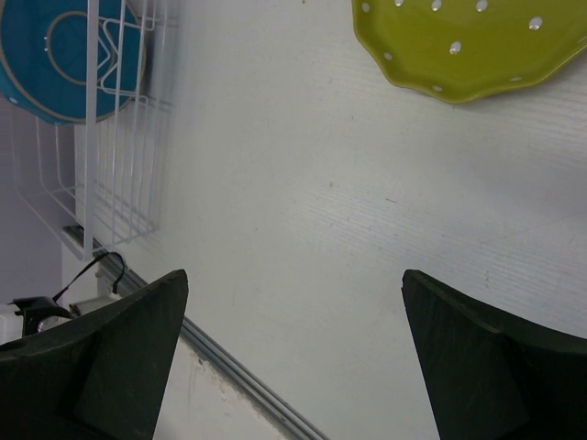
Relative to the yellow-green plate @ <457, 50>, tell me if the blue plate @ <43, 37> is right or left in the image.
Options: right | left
left
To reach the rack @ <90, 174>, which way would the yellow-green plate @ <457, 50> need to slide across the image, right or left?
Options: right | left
left
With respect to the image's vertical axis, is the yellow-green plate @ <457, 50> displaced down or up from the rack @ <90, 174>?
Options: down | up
up
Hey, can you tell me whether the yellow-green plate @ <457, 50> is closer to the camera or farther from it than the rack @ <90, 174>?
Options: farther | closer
closer
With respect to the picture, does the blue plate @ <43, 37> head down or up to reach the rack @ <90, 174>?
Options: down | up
down
